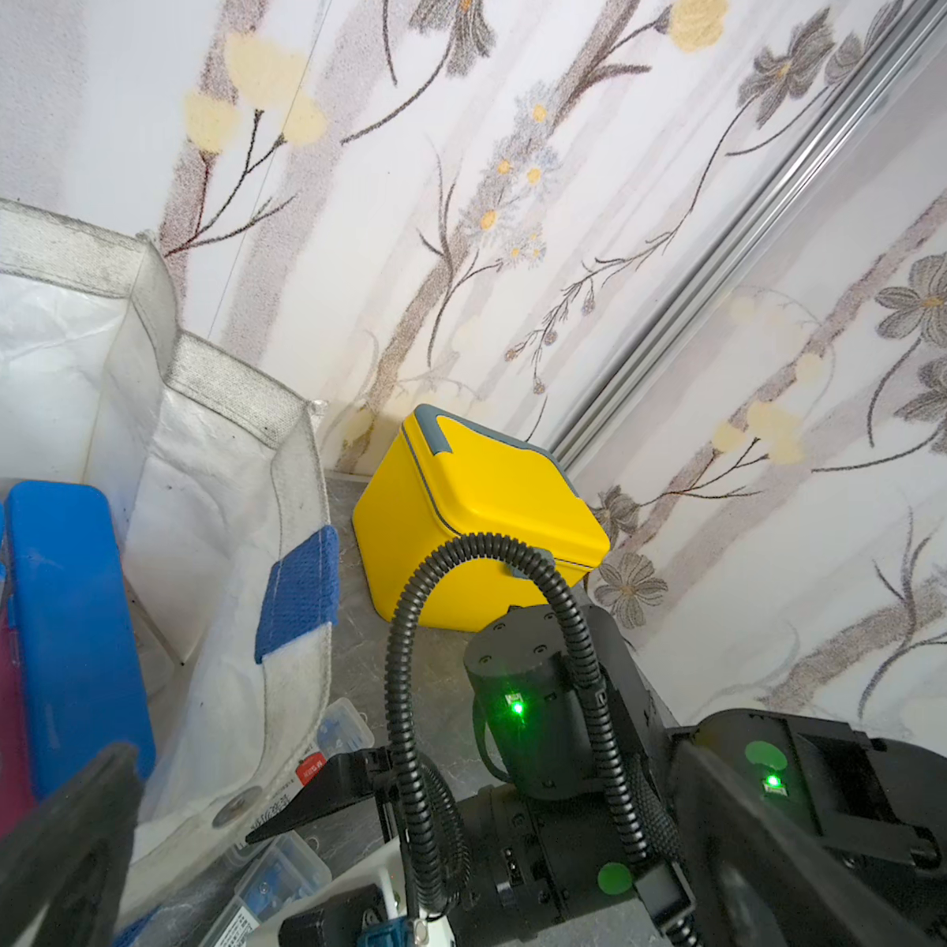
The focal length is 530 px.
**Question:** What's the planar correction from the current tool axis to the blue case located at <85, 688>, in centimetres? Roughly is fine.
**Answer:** left 15 centimetres, down 11 centimetres

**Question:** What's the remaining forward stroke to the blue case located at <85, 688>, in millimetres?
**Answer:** ~112 millimetres

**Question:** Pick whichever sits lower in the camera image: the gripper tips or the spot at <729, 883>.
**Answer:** the spot at <729, 883>

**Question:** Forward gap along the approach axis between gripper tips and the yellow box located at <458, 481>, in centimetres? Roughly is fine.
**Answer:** ~33 centimetres

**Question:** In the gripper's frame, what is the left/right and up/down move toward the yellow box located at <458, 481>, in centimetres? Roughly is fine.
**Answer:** right 4 centimetres, down 12 centimetres

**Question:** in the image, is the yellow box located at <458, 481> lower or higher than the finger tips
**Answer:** higher

